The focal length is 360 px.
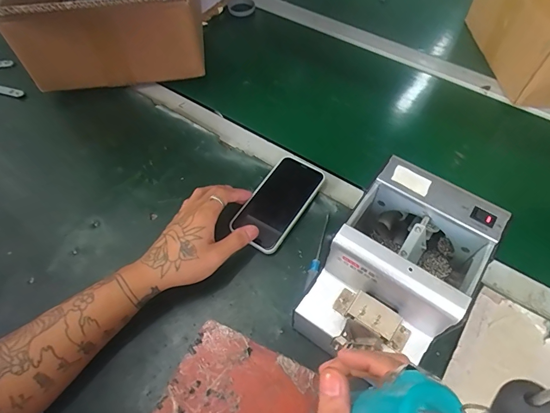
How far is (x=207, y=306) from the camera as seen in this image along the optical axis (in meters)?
0.445

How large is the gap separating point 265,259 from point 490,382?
0.286 meters

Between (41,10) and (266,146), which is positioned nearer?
(41,10)

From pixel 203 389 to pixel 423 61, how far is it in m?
0.670

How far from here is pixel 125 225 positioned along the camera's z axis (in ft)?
1.636

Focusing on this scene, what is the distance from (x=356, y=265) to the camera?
33.2cm

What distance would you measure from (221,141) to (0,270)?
0.346 m

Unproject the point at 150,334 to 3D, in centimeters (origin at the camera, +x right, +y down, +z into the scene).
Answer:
(-14.7, 15.1, 42.9)

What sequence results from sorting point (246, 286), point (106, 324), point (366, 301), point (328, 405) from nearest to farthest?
point (328, 405) → point (366, 301) → point (106, 324) → point (246, 286)

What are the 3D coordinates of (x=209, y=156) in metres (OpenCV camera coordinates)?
(-0.099, -0.076, 0.557)

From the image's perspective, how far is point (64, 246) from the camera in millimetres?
490

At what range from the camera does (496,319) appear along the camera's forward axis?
1.411 feet

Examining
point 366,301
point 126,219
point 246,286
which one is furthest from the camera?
point 126,219

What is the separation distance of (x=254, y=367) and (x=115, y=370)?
0.539ft

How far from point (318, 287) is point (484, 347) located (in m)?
0.214

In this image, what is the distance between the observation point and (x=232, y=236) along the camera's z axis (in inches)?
17.55

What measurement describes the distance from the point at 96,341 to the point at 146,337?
57 mm

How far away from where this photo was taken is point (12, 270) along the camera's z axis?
0.477m

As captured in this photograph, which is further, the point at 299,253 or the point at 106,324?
the point at 299,253

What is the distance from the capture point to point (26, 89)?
64.0cm

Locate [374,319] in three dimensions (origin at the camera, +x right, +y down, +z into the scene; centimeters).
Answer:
(9.1, 10.3, 33.2)

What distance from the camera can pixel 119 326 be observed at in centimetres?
40.0

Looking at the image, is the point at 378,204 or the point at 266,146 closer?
the point at 378,204
